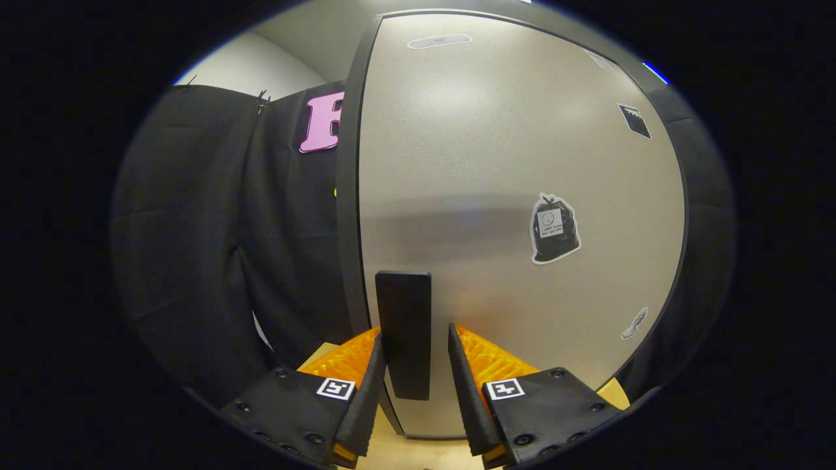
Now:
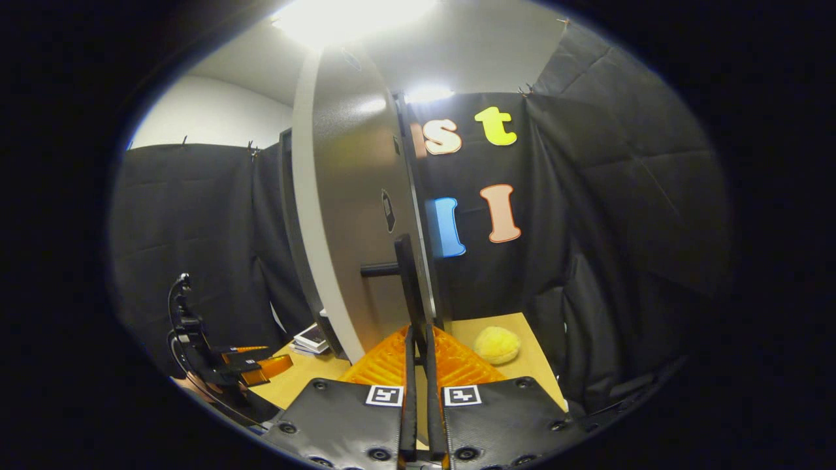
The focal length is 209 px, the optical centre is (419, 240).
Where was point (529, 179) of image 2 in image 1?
hidden
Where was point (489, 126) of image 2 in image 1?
hidden
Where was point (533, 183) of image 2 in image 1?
hidden
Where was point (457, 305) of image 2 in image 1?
hidden
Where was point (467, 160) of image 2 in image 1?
hidden
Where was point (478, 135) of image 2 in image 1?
hidden
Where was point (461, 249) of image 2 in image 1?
hidden
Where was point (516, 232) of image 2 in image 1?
hidden
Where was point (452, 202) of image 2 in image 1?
hidden
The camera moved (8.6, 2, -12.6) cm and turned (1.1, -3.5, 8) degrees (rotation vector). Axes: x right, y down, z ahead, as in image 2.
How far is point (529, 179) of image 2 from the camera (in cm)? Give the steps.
In image 1: hidden, so can't triangulate
Depth by eye ≈ 94.6 cm
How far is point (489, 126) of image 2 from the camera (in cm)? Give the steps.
In image 1: hidden, so can't triangulate
Depth by eye ≈ 92.0 cm
